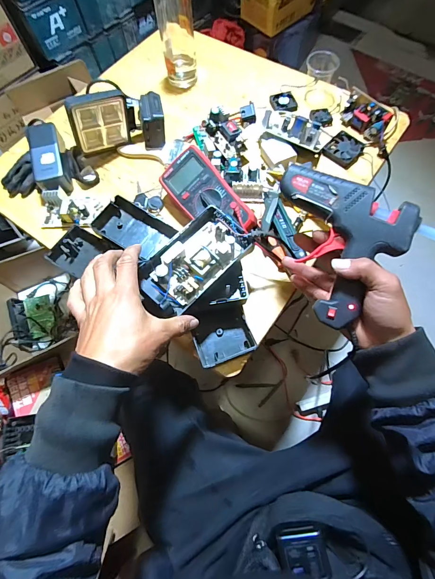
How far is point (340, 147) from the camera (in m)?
0.590
